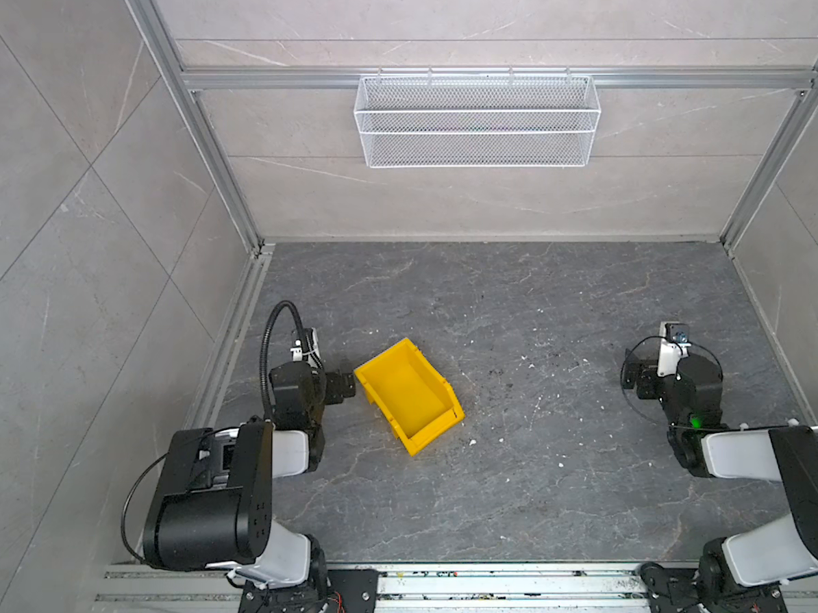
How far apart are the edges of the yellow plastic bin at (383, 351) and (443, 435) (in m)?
0.19
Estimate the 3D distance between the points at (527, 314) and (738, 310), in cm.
47.1
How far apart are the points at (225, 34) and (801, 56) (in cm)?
105.8
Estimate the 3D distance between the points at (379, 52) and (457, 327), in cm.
56.0
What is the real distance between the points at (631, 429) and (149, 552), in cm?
76.4
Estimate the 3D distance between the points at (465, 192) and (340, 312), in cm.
39.8
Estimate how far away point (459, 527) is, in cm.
81.7
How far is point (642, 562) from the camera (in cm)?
78.3
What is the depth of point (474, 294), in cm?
112.6
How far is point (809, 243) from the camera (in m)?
1.01
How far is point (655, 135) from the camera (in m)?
1.06
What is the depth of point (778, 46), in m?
0.92
